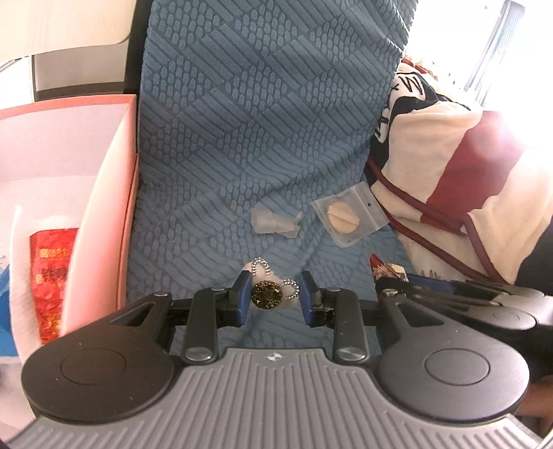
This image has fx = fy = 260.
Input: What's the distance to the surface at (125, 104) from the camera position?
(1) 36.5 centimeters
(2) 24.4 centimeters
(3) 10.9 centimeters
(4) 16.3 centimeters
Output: (2)
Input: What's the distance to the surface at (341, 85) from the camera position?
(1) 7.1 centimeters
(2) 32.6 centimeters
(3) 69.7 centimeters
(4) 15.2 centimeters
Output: (2)
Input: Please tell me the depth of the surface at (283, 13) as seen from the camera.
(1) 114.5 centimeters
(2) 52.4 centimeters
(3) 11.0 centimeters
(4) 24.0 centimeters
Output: (4)
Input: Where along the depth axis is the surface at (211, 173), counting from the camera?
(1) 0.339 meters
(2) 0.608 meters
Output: (1)
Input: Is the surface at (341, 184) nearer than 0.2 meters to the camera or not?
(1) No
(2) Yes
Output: (1)
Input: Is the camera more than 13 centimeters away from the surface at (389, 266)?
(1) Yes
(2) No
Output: (1)
